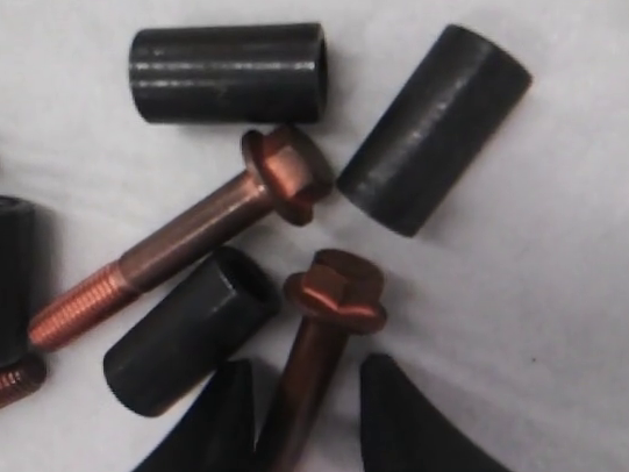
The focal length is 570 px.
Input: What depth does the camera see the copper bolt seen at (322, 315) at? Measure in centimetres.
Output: approximately 10.3 cm
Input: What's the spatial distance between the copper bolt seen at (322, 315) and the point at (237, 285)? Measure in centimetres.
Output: approximately 1.6 cm
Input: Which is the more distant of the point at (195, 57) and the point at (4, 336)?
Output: the point at (4, 336)
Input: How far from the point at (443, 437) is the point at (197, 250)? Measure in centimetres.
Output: approximately 5.3 cm
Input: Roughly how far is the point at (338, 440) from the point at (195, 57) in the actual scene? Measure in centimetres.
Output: approximately 8.1 cm
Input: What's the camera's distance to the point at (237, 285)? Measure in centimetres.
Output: approximately 10.4 cm
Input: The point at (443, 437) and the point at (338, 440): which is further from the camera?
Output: the point at (338, 440)
